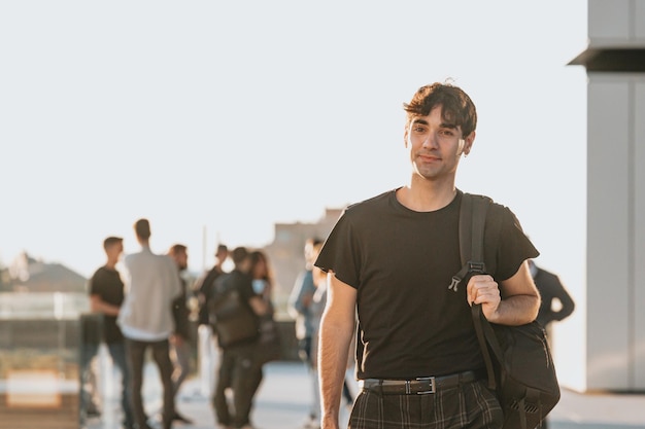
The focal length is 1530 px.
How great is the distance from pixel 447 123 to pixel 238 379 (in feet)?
28.0

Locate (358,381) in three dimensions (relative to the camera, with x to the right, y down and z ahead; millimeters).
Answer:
(113, 528, 4859)

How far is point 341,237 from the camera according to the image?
189 inches

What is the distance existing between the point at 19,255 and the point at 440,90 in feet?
68.9

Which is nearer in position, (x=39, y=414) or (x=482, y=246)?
(x=482, y=246)

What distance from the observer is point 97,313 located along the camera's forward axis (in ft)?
42.4

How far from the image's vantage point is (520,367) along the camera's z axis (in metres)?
4.65

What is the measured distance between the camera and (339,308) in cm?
482

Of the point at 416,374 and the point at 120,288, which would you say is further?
the point at 120,288

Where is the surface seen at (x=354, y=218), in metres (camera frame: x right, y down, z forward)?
(0.10, 0.01, 4.81)

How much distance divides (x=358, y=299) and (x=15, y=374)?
9637 mm

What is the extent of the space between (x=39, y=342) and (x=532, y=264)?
16.2 ft

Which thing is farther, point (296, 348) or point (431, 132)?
point (296, 348)

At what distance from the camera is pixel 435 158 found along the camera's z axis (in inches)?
184

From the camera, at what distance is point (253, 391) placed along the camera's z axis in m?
13.1

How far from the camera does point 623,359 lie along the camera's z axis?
18.7 meters

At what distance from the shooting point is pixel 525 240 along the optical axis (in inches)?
186

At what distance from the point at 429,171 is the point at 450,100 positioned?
230mm

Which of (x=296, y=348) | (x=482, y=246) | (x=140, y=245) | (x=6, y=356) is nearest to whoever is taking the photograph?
(x=482, y=246)

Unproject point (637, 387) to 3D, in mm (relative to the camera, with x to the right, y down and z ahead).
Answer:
(3826, 2104, 18656)

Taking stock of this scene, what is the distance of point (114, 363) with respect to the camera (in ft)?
42.2

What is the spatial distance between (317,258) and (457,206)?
18.5 inches

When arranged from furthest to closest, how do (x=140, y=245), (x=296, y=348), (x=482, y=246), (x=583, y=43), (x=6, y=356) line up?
(x=296, y=348) > (x=583, y=43) > (x=6, y=356) > (x=140, y=245) > (x=482, y=246)
